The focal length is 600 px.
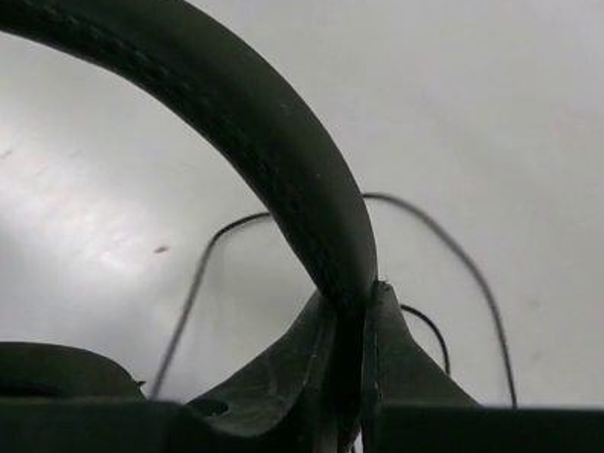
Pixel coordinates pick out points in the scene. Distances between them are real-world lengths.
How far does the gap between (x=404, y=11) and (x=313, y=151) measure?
0.375m

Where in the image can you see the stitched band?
[185,57]

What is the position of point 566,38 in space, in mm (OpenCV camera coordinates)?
(214, -152, 459)

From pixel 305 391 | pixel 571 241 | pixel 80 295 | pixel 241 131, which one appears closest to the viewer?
pixel 305 391

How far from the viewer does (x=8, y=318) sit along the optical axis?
0.387 m

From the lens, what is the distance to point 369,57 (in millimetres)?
440

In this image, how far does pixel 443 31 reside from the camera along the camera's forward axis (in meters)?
0.450

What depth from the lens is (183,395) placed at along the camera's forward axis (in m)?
0.386

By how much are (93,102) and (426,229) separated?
0.791ft

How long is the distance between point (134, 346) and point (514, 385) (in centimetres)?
25.5

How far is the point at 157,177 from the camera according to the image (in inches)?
16.17

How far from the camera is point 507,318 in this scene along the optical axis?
41.3 cm

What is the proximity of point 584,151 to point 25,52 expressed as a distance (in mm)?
407

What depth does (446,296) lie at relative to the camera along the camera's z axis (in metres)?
0.412

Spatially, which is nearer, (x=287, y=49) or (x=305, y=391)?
(x=305, y=391)

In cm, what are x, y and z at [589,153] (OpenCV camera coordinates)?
(22.4, -5.7, 44.2)

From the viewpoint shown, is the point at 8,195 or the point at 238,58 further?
the point at 8,195

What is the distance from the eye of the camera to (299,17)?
441 millimetres
